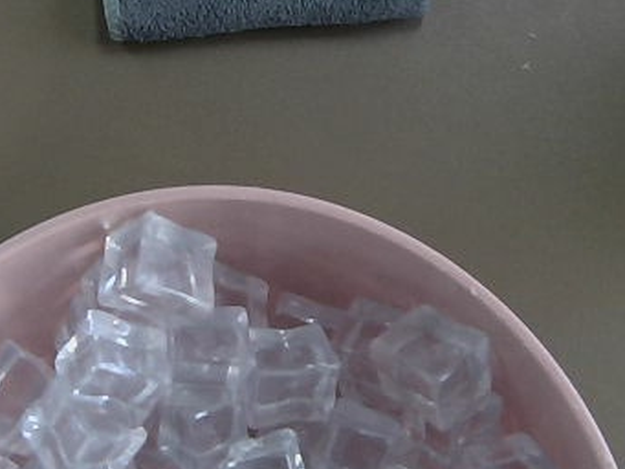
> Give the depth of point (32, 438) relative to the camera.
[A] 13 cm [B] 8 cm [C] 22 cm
C
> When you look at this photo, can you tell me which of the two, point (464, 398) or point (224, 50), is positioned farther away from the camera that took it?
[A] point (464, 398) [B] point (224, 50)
B
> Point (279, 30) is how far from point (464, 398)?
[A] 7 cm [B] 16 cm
B
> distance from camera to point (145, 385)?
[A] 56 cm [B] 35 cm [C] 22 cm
C
